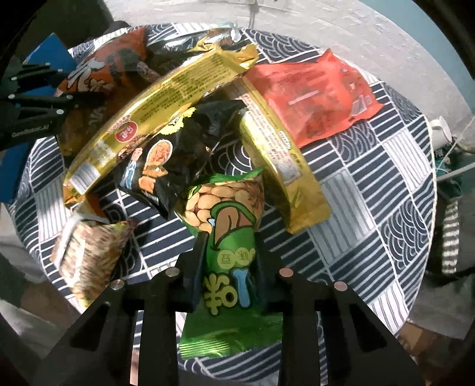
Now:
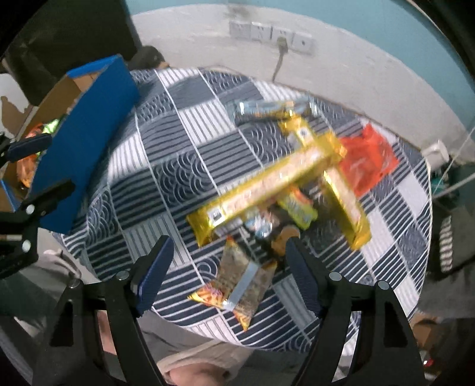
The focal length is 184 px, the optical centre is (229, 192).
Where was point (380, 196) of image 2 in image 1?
[352, 152]
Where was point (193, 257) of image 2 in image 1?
hidden
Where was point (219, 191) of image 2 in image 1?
hidden
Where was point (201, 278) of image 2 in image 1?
hidden
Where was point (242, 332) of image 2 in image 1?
hidden
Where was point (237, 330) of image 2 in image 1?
hidden
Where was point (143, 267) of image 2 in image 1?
on the gripper
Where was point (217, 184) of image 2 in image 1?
hidden
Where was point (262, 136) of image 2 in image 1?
hidden
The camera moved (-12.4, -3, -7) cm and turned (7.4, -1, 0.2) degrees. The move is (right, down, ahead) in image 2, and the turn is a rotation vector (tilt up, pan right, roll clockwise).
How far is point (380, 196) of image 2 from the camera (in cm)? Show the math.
In image 1: (352, 152)
Lens distortion: too large to triangulate
Depth by eye ≈ 23.8 cm
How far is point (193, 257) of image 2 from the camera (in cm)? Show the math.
In image 1: hidden, so can't triangulate
Depth by eye ≈ 21.6 cm
